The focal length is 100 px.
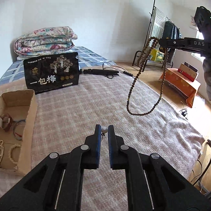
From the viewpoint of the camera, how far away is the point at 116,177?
0.181m

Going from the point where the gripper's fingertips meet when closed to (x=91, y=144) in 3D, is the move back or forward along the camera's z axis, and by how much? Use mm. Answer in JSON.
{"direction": "back", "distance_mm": 46}

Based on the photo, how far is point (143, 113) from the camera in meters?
0.362

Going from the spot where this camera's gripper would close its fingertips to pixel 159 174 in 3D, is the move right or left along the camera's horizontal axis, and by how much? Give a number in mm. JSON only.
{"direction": "right", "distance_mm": 39}

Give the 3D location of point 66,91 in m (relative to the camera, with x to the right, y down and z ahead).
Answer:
(-0.160, -0.058, 0.386)

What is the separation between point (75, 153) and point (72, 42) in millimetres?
1199

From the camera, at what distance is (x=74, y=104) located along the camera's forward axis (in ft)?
1.107

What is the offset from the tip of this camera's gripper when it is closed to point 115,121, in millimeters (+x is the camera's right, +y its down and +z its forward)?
(34, 20, 176)

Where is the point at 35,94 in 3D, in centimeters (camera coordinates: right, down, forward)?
(-28.8, -4.5, 33.8)

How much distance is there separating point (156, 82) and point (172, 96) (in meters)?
0.408

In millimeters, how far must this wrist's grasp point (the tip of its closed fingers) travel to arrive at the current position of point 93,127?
153

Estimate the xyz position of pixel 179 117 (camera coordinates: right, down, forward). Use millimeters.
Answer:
(357, 59, 387)

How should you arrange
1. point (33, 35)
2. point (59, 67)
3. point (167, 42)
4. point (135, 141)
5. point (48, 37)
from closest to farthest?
point (167, 42) → point (135, 141) → point (59, 67) → point (33, 35) → point (48, 37)

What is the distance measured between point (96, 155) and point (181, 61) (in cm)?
326.5

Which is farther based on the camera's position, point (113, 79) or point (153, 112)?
point (113, 79)

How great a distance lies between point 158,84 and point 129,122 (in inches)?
58.39

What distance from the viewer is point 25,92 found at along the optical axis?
0.821ft

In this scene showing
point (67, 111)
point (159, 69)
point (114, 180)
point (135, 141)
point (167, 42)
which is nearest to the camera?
point (167, 42)

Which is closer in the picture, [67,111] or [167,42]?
[167,42]

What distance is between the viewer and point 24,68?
26.2cm

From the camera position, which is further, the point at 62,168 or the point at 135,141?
the point at 135,141

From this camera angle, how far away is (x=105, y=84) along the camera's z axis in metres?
0.482

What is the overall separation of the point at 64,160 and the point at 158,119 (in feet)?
1.203

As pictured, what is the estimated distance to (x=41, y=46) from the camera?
759 mm

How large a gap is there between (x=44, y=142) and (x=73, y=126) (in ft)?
0.315

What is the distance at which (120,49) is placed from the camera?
6.036ft

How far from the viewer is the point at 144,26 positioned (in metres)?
1.632
